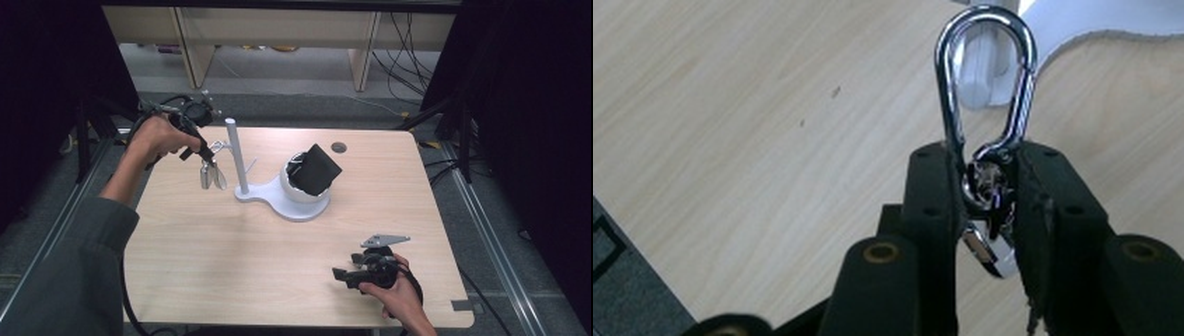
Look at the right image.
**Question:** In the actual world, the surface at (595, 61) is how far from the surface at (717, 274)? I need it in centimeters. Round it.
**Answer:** About 19 cm, straight-line.

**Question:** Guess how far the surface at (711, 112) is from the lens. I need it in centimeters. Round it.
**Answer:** Its depth is about 35 cm.

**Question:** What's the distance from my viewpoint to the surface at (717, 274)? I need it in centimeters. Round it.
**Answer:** Around 35 cm.

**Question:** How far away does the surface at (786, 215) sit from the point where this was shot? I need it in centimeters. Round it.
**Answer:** Roughly 34 cm.

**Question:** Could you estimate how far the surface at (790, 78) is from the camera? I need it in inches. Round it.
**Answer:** 13 in from the camera.

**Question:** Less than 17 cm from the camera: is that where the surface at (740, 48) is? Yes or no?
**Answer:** no

